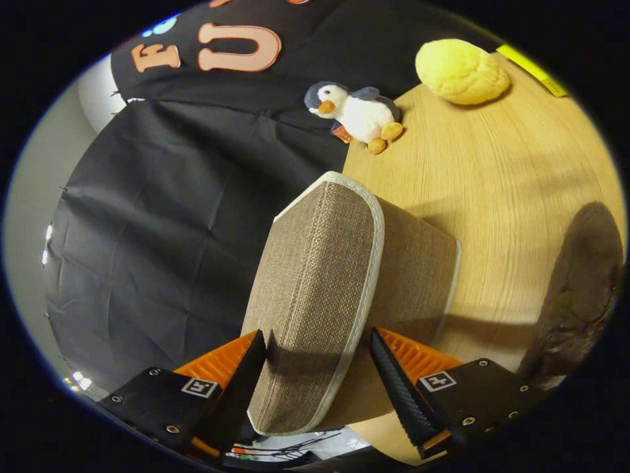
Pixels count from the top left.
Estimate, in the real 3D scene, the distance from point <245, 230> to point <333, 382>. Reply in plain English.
I'd say 81.6 cm.
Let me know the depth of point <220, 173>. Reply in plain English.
I'd estimate 85.4 cm.
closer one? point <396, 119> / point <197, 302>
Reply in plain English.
Point <396, 119> is nearer.
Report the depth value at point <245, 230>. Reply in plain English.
Roughly 86.0 cm.
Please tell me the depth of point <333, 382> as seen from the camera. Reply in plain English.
Roughly 11.6 cm.
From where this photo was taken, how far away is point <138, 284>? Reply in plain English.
Approximately 68.7 cm.
